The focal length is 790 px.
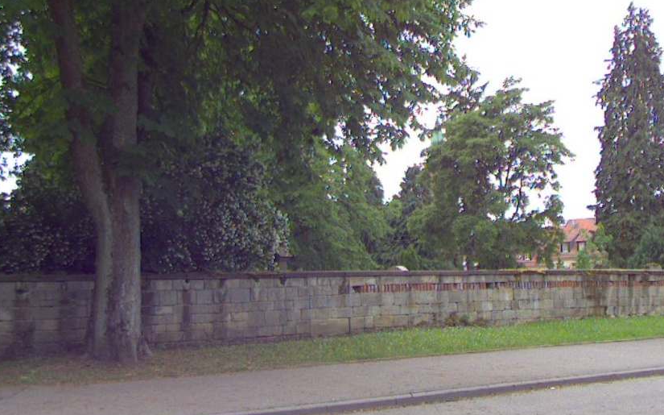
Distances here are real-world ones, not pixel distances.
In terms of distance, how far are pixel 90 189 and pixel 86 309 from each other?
5.88 feet

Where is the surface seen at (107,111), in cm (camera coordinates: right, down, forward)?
(-357, -146, 1267)

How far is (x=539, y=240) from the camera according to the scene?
6210 cm

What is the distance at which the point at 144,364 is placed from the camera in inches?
450

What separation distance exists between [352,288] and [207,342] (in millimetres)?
3888

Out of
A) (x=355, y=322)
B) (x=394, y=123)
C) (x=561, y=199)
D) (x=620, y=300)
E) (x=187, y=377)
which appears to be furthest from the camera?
(x=561, y=199)

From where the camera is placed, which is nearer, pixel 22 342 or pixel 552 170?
pixel 22 342

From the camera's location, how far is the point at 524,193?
6237 cm

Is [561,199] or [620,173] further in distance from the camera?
[561,199]

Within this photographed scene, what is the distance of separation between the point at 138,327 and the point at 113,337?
0.57 meters

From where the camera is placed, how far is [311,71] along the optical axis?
1513 cm

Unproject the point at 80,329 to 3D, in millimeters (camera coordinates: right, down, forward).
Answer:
(-3914, 1835, 12285)

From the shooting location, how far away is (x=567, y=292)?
20.9 meters

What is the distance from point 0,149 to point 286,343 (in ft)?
26.2

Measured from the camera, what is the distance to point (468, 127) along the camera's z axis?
53773 millimetres

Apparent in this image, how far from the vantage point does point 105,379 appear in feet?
33.9

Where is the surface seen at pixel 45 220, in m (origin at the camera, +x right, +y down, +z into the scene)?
(-5.48, 0.24, 15.17)

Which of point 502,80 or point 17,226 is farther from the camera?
point 502,80

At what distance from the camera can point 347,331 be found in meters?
15.5

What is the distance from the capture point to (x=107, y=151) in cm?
1250

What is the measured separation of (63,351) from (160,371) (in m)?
2.36

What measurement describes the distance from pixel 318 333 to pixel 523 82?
44141 mm

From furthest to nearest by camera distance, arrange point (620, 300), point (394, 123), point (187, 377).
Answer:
point (620, 300), point (394, 123), point (187, 377)
